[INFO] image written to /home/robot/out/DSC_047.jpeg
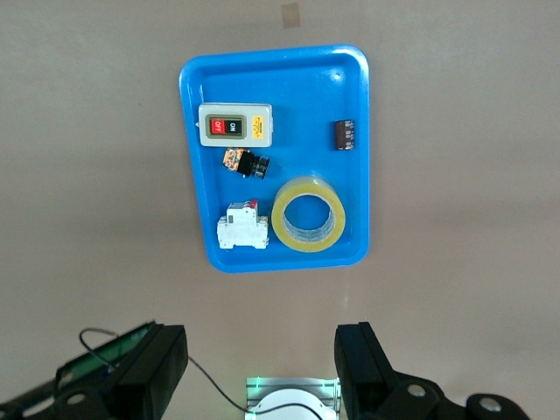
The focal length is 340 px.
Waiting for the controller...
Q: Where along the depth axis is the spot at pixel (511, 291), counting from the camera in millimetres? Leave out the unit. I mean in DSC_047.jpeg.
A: 610
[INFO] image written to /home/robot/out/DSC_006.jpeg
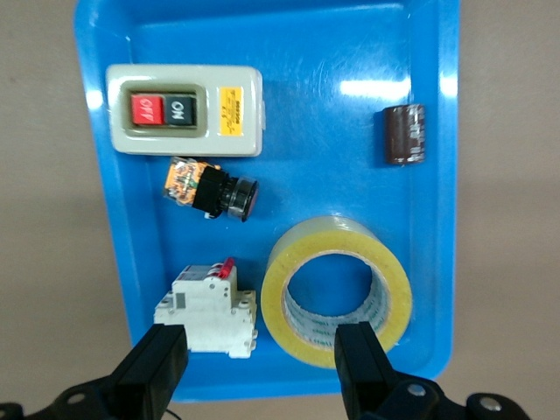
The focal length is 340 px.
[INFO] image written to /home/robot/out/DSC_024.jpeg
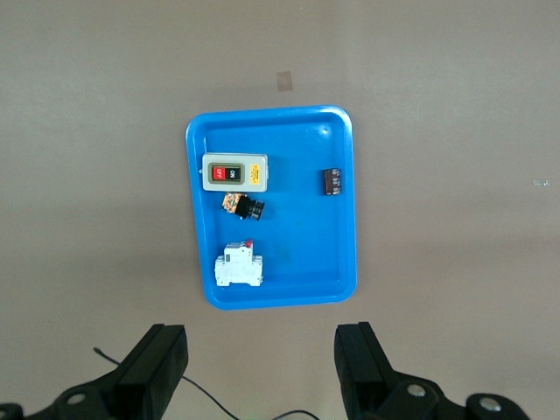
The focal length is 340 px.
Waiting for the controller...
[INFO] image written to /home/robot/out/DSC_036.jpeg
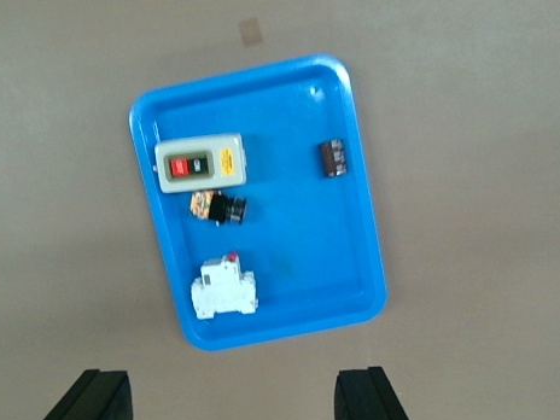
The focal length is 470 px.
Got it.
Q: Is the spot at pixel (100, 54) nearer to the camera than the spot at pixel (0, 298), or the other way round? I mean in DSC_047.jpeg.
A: spot at pixel (100, 54)
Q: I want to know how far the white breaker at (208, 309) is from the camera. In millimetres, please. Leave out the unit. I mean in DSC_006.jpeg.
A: 266
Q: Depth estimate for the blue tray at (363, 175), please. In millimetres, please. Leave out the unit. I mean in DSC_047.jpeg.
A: 512
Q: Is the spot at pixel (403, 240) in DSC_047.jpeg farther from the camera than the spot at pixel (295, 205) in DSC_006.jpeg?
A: Yes.
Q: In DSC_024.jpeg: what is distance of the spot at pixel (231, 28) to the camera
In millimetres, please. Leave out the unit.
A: 533
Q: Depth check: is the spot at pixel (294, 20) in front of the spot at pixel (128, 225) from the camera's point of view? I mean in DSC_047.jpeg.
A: Yes.
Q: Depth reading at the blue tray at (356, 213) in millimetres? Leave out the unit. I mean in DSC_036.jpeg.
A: 586
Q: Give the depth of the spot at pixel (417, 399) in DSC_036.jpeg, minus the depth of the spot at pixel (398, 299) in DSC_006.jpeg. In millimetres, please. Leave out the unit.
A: 401
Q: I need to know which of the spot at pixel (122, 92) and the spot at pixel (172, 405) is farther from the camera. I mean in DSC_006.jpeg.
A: spot at pixel (172, 405)
